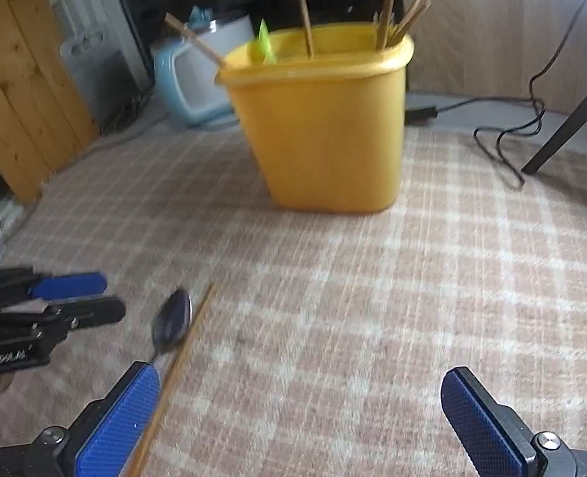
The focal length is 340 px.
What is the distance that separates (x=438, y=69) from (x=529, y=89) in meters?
0.144

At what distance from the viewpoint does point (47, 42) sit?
46.3 cm

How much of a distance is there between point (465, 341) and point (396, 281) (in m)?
0.067

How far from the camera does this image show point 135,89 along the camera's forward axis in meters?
0.701

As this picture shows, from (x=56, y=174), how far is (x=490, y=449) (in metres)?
0.722

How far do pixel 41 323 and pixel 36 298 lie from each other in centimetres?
8.2

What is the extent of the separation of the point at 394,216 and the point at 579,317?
176 millimetres

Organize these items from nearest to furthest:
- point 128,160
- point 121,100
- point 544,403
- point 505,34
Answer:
point 544,403
point 505,34
point 128,160
point 121,100

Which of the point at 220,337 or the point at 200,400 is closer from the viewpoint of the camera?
the point at 200,400

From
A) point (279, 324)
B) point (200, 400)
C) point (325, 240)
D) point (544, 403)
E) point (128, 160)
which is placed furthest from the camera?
point (128, 160)

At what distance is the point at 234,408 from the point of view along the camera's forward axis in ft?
0.645

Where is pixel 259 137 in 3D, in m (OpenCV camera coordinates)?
(-0.026, -0.078, 0.256)

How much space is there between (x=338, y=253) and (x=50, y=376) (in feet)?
0.924

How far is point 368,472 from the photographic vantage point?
15.2 centimetres

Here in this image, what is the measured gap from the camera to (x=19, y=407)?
0.212 m

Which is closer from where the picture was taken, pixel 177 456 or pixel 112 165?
pixel 177 456

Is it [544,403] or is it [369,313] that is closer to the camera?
[544,403]

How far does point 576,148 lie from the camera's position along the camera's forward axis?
30.7 centimetres

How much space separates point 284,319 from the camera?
0.777 feet

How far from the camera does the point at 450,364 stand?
0.611 feet

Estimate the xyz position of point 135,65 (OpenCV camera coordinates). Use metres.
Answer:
(-0.373, -0.418, 0.678)

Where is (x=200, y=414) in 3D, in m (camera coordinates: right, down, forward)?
(-0.061, 0.114, 0.196)

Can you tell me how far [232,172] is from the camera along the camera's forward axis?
0.382 metres
